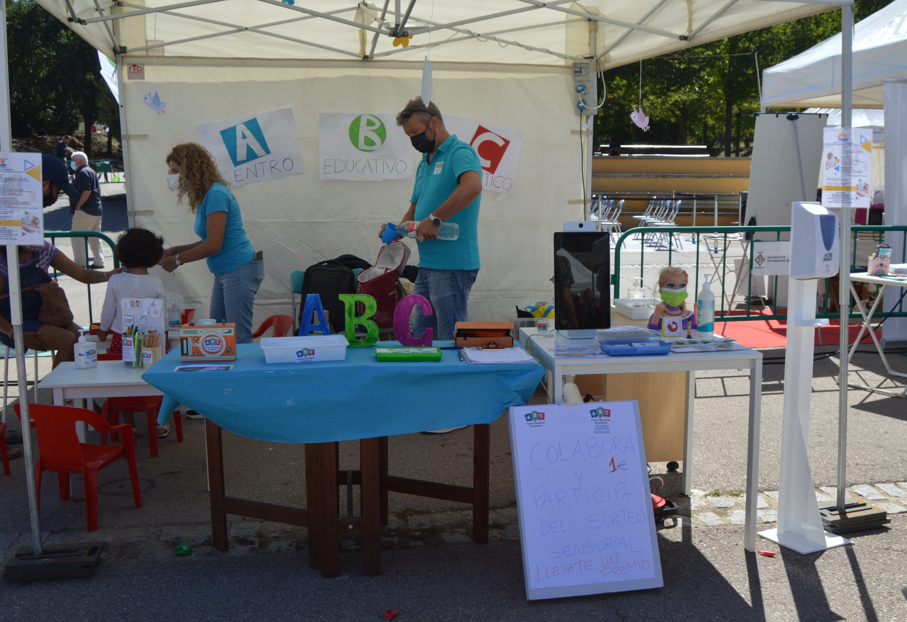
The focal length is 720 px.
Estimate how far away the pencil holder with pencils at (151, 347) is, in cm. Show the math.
Opposite edges: (149, 330), (151, 365)
Physical size: about 16.7 cm
Apparent size = sqrt((151 - 149)^2 + (365 - 330)^2) = 35 px
Depth = focal length * physical size / apparent size = 720 * 16.7 / 35 = 343.5 cm
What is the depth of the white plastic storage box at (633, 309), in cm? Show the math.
Opposite edges: (613, 300), (659, 300)
Physical size: about 23.9 cm
Apparent size = 659 - 613 = 46 px
Depth = focal length * physical size / apparent size = 720 * 23.9 / 46 = 374.1 cm
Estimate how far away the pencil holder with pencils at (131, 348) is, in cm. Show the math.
Opposite edges: (133, 326), (133, 366)
Physical size: about 18.9 cm
Apparent size = 366 - 326 = 40 px
Depth = focal length * physical size / apparent size = 720 * 18.9 / 40 = 340.2 cm
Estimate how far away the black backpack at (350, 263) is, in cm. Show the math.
Opposite edges: (333, 258), (371, 265)
Physical size: about 29.6 cm
Apparent size = sqrt((371 - 333)^2 + (265 - 258)^2) = 39 px
Depth = focal length * physical size / apparent size = 720 * 29.6 / 39 = 546.5 cm
